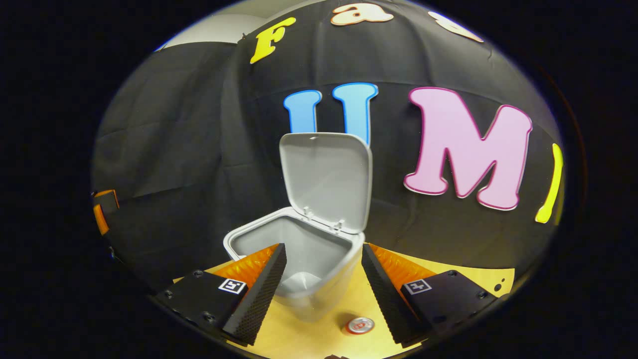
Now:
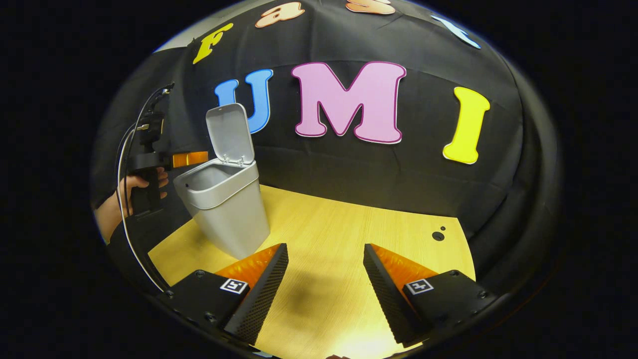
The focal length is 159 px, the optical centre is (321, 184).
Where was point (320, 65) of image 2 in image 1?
[450, 95]
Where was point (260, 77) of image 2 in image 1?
[358, 94]
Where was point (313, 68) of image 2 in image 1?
[440, 97]
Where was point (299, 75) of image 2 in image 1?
[421, 102]
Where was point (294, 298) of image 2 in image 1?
out of view
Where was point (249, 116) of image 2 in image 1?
hidden
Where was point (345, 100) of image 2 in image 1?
[478, 153]
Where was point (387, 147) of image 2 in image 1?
[499, 213]
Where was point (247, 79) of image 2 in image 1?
[336, 92]
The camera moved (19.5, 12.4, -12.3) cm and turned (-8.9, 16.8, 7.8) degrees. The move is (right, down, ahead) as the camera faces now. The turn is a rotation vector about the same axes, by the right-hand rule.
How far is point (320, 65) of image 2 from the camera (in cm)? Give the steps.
Same point in image 1: (450, 95)
Lens distortion: too large to triangulate
Estimated depth ~ 38.1 cm
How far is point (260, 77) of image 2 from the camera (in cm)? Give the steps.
Same point in image 1: (358, 94)
Lens distortion: too large to triangulate
Estimated depth ~ 46.0 cm
